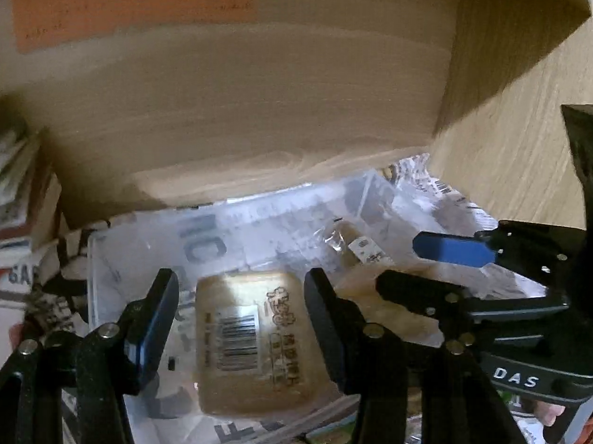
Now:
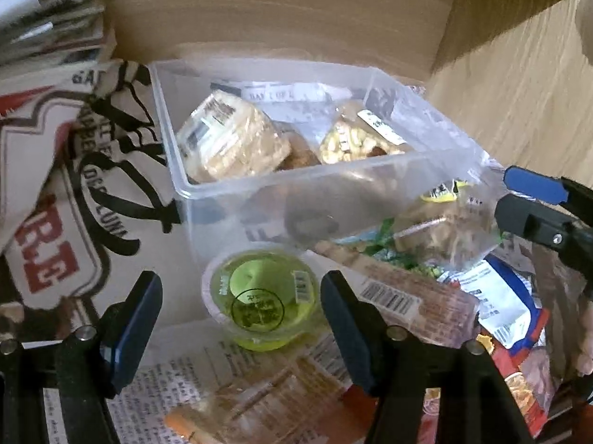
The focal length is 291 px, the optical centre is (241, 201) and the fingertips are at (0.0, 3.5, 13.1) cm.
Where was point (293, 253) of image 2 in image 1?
out of view
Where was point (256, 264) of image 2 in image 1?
out of view
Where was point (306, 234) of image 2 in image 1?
[279, 421]
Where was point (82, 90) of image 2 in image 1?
[20, 291]
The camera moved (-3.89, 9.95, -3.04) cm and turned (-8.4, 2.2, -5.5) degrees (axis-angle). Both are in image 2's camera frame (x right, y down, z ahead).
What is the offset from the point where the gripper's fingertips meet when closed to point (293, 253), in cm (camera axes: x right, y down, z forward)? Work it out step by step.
Match in image 1: out of view, so can't triangulate
Estimated depth: about 14.1 cm
Right of the camera = (x - centre x) * depth / focal length = (293 - 241) * 14.1 / 291 = 2.5 cm
Down from the camera = (y - centre y) * depth / focal length = (253 - 201) * 14.1 / 291 = 2.5 cm
Offset = (right, down, depth) - fingertips = (2.5, 2.5, 14.1) - (0.0, 3.5, 13.1) = (2.5, -1.0, 1.0) cm
Between the fingers? maybe
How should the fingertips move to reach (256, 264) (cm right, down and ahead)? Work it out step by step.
Match in image 1: out of view, so can't triangulate
Estimated depth: about 13.6 cm
Right of the camera = (x - centre x) * depth / focal length = (256 - 241) * 13.6 / 291 = 0.7 cm
Down from the camera = (y - centre y) * depth / focal length = (264 - 201) * 13.6 / 291 = 2.9 cm
Offset = (right, down, depth) - fingertips = (0.7, 2.9, 13.6) - (0.0, 3.5, 13.1) = (0.7, -0.6, 0.5) cm
Between the fingers? maybe
